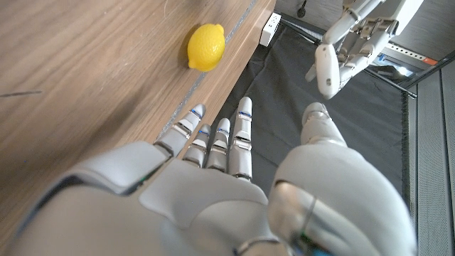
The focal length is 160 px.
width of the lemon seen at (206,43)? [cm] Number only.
6.0
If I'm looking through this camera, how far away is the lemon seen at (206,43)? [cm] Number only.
24.9
